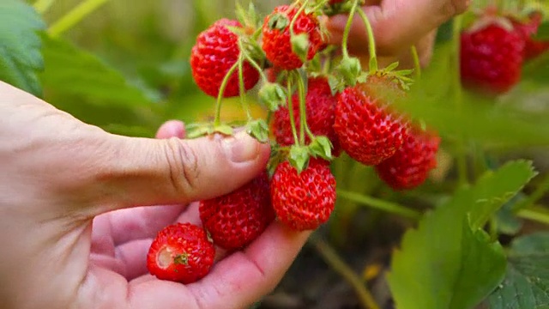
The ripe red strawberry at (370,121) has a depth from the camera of 278 millimeters.
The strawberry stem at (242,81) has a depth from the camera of 280 millimeters.
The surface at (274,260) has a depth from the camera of 304 millimeters.
